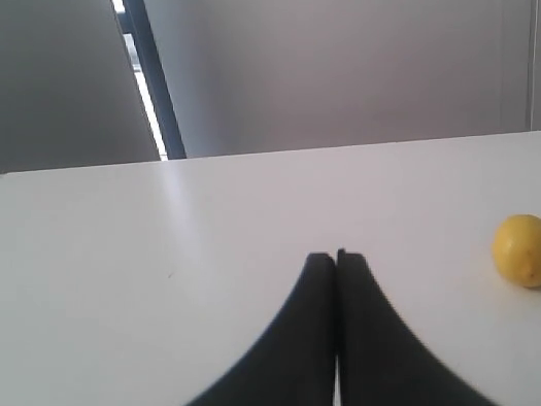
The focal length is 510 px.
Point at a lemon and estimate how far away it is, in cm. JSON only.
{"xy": [528, 250], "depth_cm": 39.9}
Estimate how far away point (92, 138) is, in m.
1.047
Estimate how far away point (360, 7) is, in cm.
92.8
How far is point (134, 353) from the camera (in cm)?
41.2
